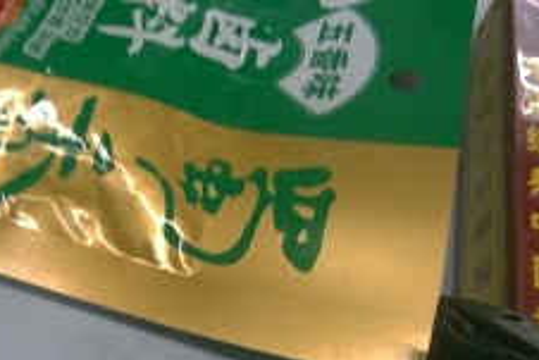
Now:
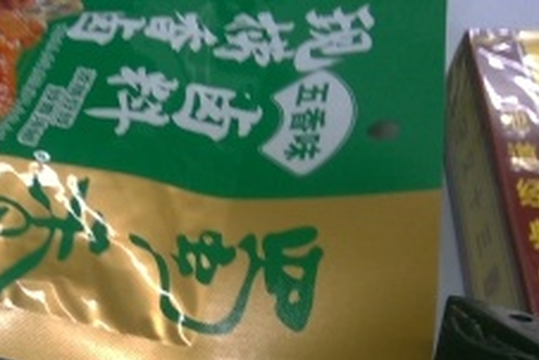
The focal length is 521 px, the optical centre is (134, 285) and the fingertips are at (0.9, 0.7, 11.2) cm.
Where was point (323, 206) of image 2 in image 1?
[338, 149]
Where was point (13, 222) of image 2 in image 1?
[13, 136]
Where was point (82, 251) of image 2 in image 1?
[85, 171]
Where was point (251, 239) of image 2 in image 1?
[262, 173]
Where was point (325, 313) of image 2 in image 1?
[333, 257]
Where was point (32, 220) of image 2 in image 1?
[34, 135]
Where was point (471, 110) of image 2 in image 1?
[497, 58]
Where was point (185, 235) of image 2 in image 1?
[194, 162]
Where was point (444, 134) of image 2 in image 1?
[467, 89]
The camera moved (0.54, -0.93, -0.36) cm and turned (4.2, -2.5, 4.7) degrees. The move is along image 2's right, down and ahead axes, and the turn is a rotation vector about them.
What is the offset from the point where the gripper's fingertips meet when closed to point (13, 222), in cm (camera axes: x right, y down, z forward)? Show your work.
In image 1: (13, 136)
Lens distortion: small
Corrected for the turn = (13, 136) rotated by (-4.2, 2.5, -4.7) degrees = (29, 187)
Parallax in y = 187 - 222 = -35 px
Pixels from centre = 187 - 285 = -98 px
Depth = (focal length * move down - pixels from centre * move ahead) / parallax = (521 * (-0.93) - (-98) * (-0.36)) / (-35) = (-484.53 - 35.28) / (-35) = -519.81 / (-35) = 14.9 cm
Right of the camera = (x - centre x) * depth / focal length = (13 - 134) * 14.9 / 521 = -3.5 cm
Down from the camera = (y - centre y) * depth / focal length = (222 - 285) * 14.9 / 521 = -1.8 cm
Offset = (right, down, depth) - fingertips = (-3.5, -1.8, 14.9) - (0.9, 0.7, 11.2) = (-4.4, -2.5, 3.7) cm
Would closing now pinch that exact spot? no
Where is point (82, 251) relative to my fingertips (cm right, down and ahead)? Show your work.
In image 1: (85, 171)
Lens distortion: small
Corrected for the turn = (85, 171) rotated by (-4.2, 2.5, -4.7) degrees = (101, 214)
Parallax in y = 214 - 251 = -37 px
Pixels from centre = 214 - 285 = -71 px
Depth = (focal length * move down - pixels from centre * move ahead) / parallax = (521 * (-0.93) - (-71) * (-0.36)) / (-37) = (-484.53 - 25.56) / (-37) = -510.09 / (-37) = 13.8 cm
Right of the camera = (x - centre x) * depth / focal length = (82 - 134) * 13.8 / 521 = -1.4 cm
Down from the camera = (y - centre y) * depth / focal length = (251 - 285) * 13.8 / 521 = -0.9 cm
Offset = (right, down, depth) - fingertips = (-1.4, -0.9, 13.8) - (0.9, 0.7, 11.2) = (-2.3, -1.6, 2.6) cm
Would closing now pinch that exact spot? no
